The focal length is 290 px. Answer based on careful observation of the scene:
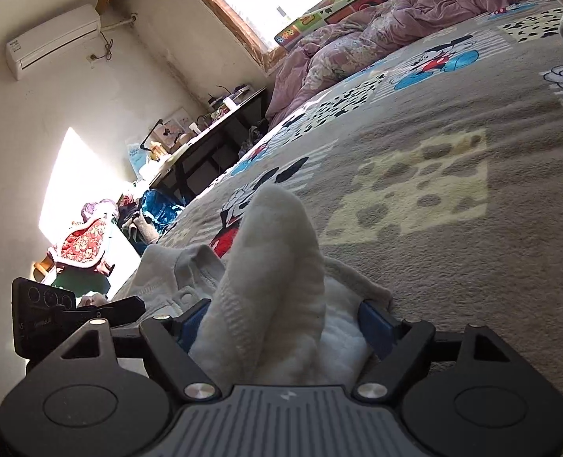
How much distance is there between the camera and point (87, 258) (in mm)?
1123

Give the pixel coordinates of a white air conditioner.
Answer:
[53, 38]

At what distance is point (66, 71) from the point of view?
1.531 meters

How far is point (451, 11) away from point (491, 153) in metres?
1.093

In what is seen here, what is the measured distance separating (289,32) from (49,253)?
177.5 centimetres

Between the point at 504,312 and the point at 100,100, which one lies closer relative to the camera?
the point at 504,312

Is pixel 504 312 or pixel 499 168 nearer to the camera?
pixel 504 312

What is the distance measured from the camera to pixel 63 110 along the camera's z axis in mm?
1526

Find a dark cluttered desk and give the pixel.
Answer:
[219, 127]

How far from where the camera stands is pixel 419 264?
151 millimetres

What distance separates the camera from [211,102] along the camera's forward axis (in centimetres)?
216.4

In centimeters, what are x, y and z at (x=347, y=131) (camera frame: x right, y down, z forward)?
(10.1, -15.0, 42.9)

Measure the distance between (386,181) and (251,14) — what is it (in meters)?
1.922

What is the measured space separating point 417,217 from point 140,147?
1994 millimetres

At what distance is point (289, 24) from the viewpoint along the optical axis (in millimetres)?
1418

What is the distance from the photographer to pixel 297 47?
1393 millimetres

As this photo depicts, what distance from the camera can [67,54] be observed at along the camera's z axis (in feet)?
5.024

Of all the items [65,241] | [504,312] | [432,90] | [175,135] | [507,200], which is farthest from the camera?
[175,135]

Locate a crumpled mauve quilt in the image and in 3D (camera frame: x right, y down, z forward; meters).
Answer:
(369, 45), at (0.369, -0.786, 1.038)

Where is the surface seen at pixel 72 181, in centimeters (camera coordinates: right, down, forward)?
(-136.7, -31.5, 154.7)
